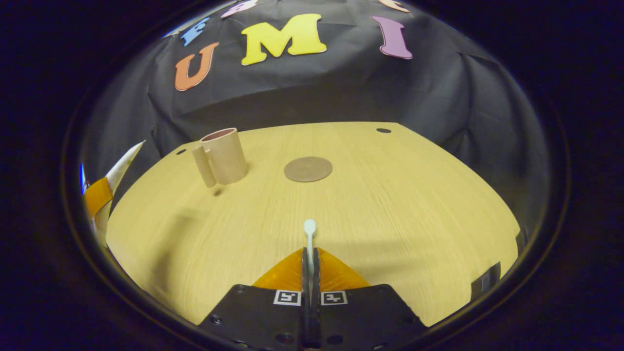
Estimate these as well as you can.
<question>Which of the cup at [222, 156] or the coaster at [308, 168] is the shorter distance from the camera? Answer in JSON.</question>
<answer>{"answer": "cup"}</answer>
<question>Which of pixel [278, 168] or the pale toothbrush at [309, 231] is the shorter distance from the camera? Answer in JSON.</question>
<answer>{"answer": "pale toothbrush at [309, 231]"}</answer>
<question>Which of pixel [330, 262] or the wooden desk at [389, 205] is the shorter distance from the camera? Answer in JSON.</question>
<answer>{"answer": "pixel [330, 262]"}</answer>
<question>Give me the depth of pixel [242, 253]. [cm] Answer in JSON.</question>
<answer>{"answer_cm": 14.8}</answer>
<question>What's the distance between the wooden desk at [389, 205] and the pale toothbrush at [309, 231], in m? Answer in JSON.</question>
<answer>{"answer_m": 0.119}</answer>
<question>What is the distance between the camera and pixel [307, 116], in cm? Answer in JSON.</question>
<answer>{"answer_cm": 58.2}</answer>
